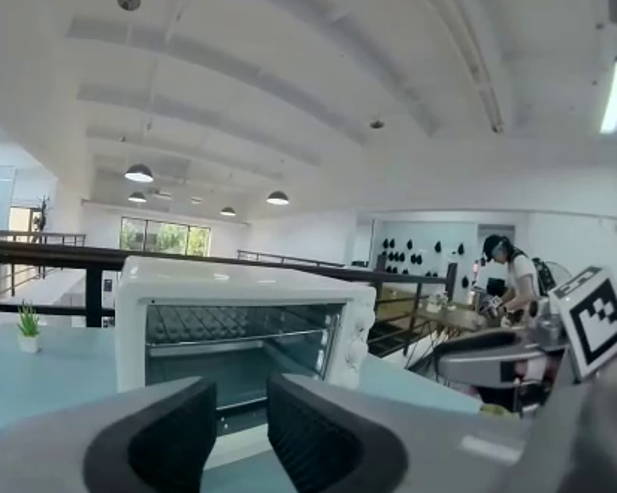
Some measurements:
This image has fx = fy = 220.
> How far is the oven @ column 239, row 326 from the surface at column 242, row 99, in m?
4.077 m.
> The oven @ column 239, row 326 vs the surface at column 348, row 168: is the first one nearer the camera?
Yes.
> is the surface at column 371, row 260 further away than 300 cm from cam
Yes.
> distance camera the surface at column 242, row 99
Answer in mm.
3412 mm.
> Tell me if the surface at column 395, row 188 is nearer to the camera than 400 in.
Yes.
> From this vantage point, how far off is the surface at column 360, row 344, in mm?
407 mm.
